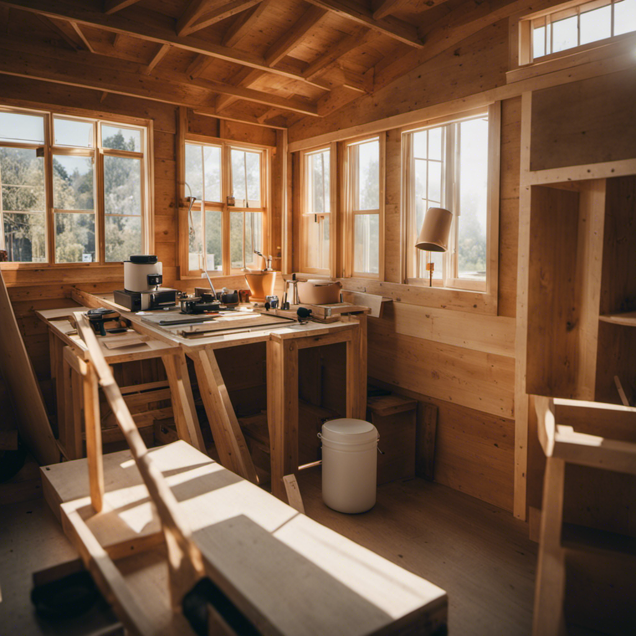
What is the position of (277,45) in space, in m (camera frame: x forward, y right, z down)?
(4.19, -0.34, -2.27)

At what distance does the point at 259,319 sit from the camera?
384 centimetres

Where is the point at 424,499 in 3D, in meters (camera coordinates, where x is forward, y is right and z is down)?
(3.93, 0.83, 1.41)

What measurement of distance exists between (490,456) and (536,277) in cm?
166

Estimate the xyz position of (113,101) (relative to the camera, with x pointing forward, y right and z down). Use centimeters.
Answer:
(473, -192, -203)

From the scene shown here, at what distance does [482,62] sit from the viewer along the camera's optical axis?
3680 mm

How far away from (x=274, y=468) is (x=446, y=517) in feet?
4.25

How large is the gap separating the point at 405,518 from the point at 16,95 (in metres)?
4.63

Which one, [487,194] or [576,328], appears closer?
[576,328]

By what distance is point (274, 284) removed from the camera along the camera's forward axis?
4.82 m

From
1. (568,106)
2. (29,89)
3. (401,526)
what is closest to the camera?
(568,106)

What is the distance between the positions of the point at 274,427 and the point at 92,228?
2.78 metres

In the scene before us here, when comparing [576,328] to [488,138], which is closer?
[576,328]

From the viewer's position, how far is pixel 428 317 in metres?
4.26

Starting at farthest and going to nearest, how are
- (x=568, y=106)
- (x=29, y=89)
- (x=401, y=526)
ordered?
(x=29, y=89) > (x=401, y=526) > (x=568, y=106)

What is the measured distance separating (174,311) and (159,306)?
6.3 inches

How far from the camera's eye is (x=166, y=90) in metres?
4.86

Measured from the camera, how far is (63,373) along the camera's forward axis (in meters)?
4.03

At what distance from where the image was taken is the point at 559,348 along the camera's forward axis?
9.21 ft

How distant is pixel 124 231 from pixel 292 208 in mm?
1885

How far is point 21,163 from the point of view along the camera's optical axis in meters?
4.42

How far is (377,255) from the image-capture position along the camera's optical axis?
4879mm

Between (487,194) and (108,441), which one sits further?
(108,441)
